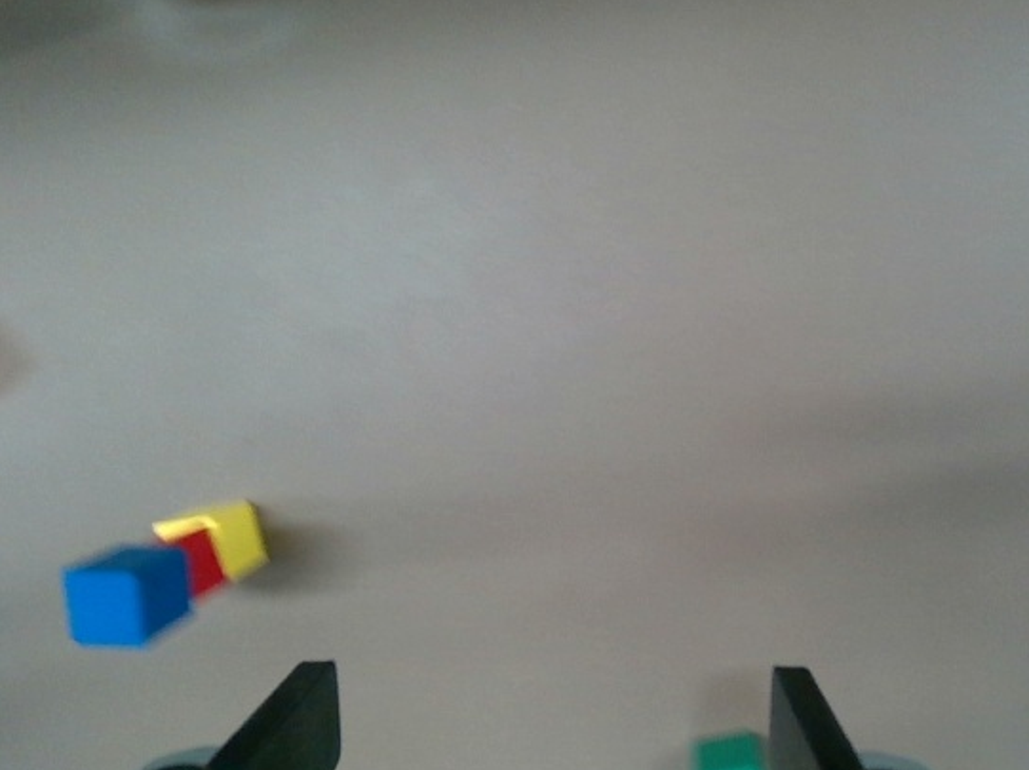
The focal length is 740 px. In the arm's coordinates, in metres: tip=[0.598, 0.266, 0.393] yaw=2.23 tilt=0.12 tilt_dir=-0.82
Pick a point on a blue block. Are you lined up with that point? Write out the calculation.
Blue block: at (126, 594)
Spot straight below the gripper: (655, 429)
Error right in the image: about -0.314 m
Error up in the image: about -0.079 m
Image right, in the arm's axes = (cos(yaw), sin(yaw)) = (cos(2.23), sin(2.23)) = (-0.612, 0.790)
Image up, in the arm's axes = (-sin(yaw), cos(yaw)) = (-0.790, -0.612)
Move = error right * image right + error up * image up = -0.314 * (-0.612, 0.790) + (-0.079) * (-0.790, -0.612) = (0.255, -0.200) m
Target = tip + move = (0.598, 0.266) + (0.255, -0.200) = (0.853, 0.066) m
Length of the move = sqrt(0.255^2 + (-0.200)^2) = 0.324 m
Lined up (within 0.02 m)? 0.324 >= 0.02, so no
